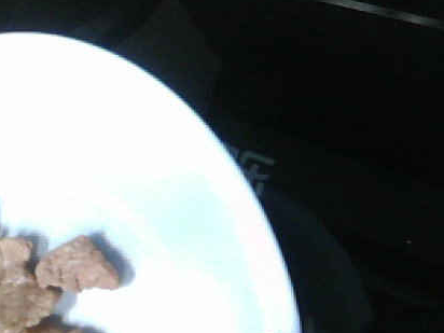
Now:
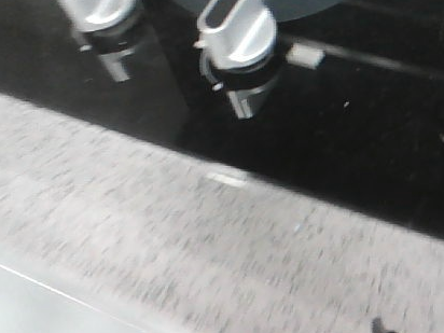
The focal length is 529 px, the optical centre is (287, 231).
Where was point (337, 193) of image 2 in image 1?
out of view
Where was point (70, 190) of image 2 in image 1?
out of view
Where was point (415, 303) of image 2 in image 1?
out of view
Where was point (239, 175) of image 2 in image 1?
out of view
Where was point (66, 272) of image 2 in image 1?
out of view
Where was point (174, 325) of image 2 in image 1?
out of view
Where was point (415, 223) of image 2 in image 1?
out of view
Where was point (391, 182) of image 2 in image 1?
out of view
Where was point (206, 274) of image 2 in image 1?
out of view
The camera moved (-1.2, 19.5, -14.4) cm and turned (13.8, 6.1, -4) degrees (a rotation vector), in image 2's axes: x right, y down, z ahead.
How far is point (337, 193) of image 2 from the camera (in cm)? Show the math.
Match in image 1: out of view, so can't triangulate
Depth ≈ 26.5 cm
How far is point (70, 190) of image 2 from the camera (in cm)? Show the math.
Match in image 1: out of view, so can't triangulate
Depth ≈ 29.5 cm
